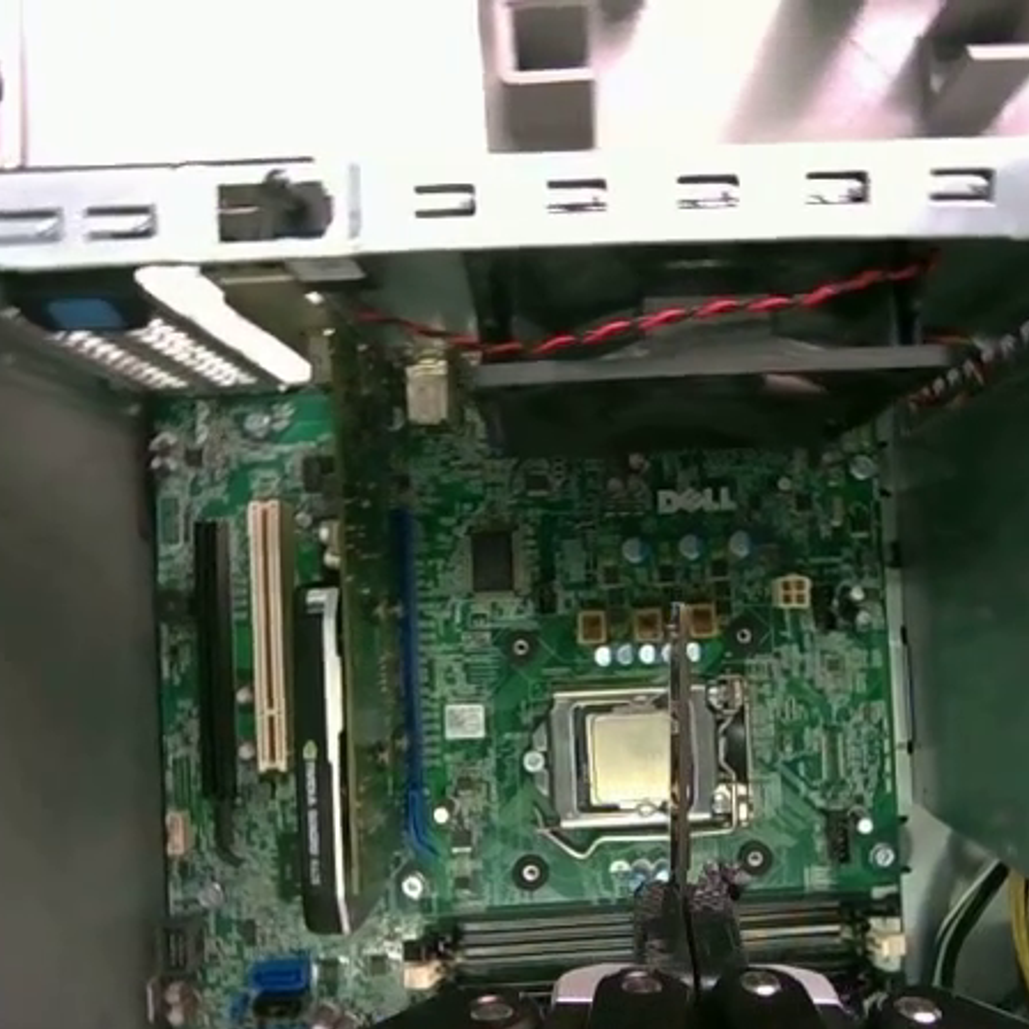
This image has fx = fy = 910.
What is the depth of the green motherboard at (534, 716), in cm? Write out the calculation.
Physical span ≈ 24.3 cm
Edges: (165, 718), (891, 715)
Apparent span = sqrt((891 - 165)^2 + (718 - 715)^2) = 726 px
Depth = focal length * physical span / apparent span = 910 * 24.3 / 726 = 30.5 cm
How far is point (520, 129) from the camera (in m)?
0.30
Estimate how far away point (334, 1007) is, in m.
0.30
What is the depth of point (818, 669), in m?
0.31
